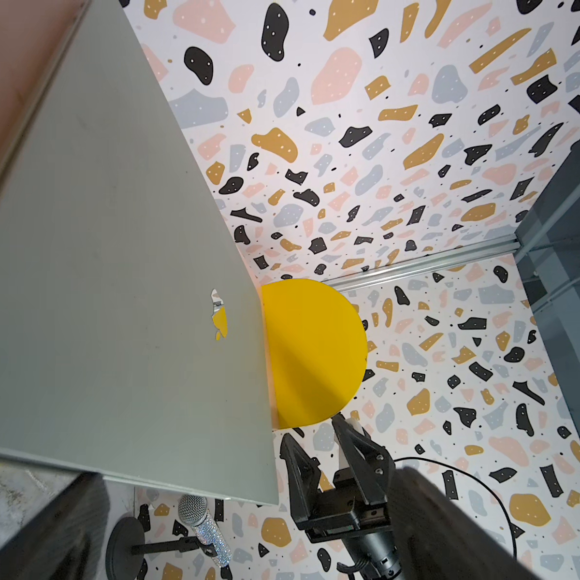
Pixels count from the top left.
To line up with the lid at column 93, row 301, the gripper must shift left.
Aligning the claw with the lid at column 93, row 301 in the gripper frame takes 5 cm to the left and 4 cm up.
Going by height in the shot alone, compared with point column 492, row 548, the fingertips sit higher.
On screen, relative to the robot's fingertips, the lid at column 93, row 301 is higher.
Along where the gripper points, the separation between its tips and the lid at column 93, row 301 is 3 cm.
